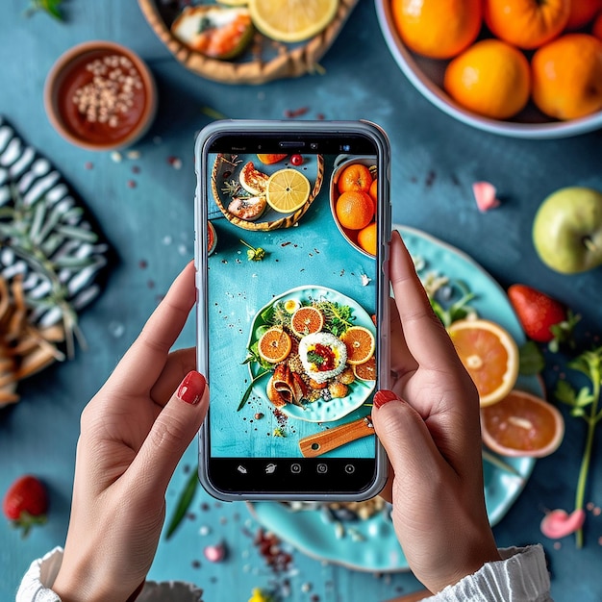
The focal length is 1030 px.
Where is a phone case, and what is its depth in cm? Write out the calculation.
Pixel: (292, 293)
Endpoints: (278, 123), (310, 498)
Size in the image = sqrt((310 - 278)^2 + (498 - 123)^2) = 376 px
Real size ≈ 17.8 cm
Depth = focal length * real size / size in the image = 1030 * 17.8 / 376 = 48.8 cm
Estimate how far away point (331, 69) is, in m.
0.650
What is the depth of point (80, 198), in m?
0.661
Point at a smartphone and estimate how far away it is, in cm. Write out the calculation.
Pixel: (290, 308)
Endpoints: (290, 498), (293, 123)
Size in the image = sqrt((293 - 290)^2 + (498 - 123)^2) = 375 px
Real size ≈ 17.9 cm
Depth = focal length * real size / size in the image = 1030 * 17.9 / 375 = 49.2 cm
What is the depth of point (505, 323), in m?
0.630
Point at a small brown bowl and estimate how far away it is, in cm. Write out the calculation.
Pixel: (100, 96)
Endpoints: (50, 71), (151, 121)
Size in the image = sqrt((151 - 50)^2 + (121 - 71)^2) = 113 px
Real size ≈ 7.1 cm
Depth = focal length * real size / size in the image = 1030 * 7.1 / 113 = 64.7 cm
